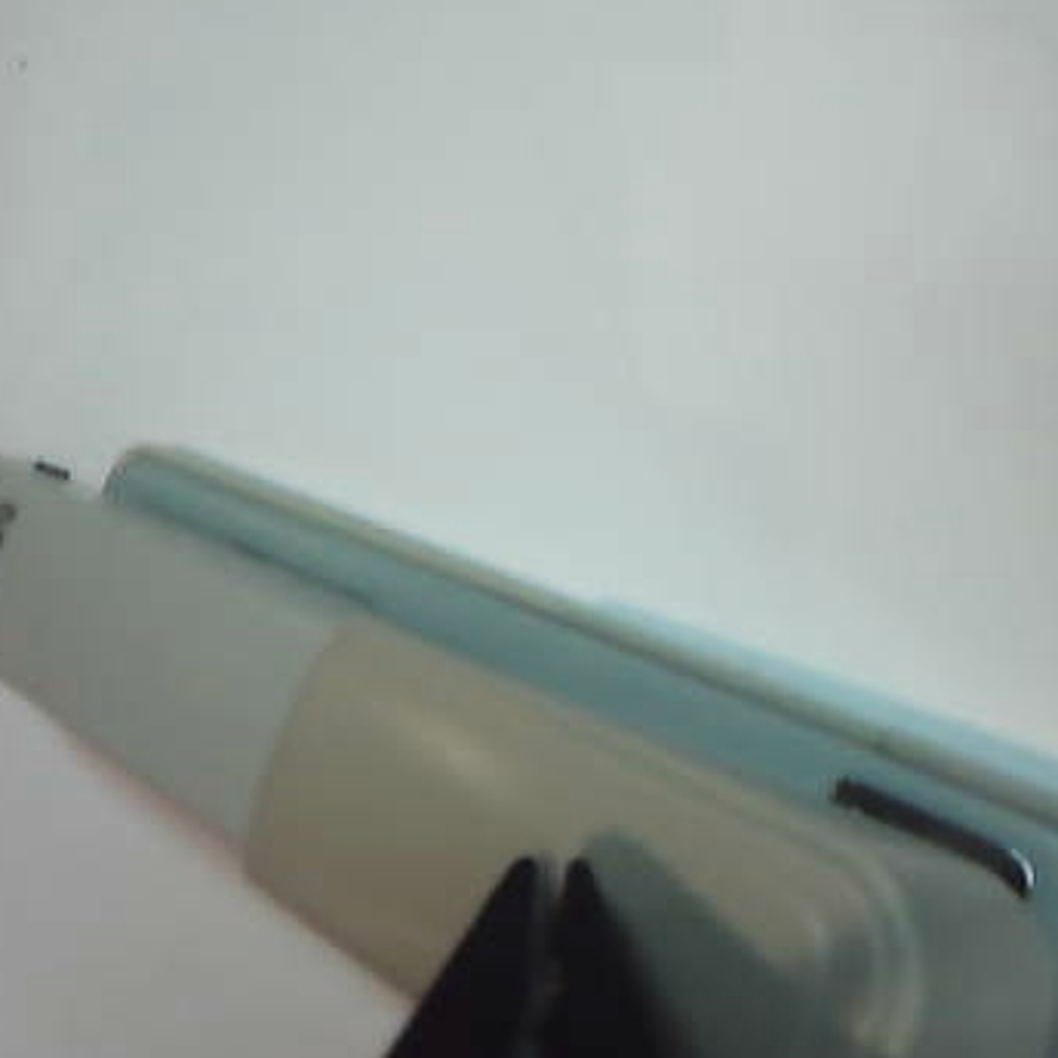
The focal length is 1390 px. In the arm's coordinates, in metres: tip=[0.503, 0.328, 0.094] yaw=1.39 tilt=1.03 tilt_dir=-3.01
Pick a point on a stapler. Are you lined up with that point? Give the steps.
Stapler: at (610, 788)
Where the gripper would land if lowered vertically: (610, 900)
Gap right in the image ≈ -0.001 m
Gap up in the image ≈ 0.008 m
Image right, in the arm's axes = (cos(yaw), sin(yaw)) = (cos(1.39), sin(1.39)) = (0.180, 0.984)
Image up, in the arm's axes = (-sin(yaw), cos(yaw)) = (-0.984, 0.180)
Move = gap right × image right + gap up × image up = -0.001 × (0.180, 0.984) + 0.008 × (-0.984, 0.180) = (-0.008, 0.000) m
Target = tip + move = (0.503, 0.328) + (-0.008, 0.000) = (0.495, 0.328) m
Distance to move = √((-0.008)² + 0.000²) = 0.008 m
Lined up (within 0.02 m)? 0.008 < 0.02, so yes
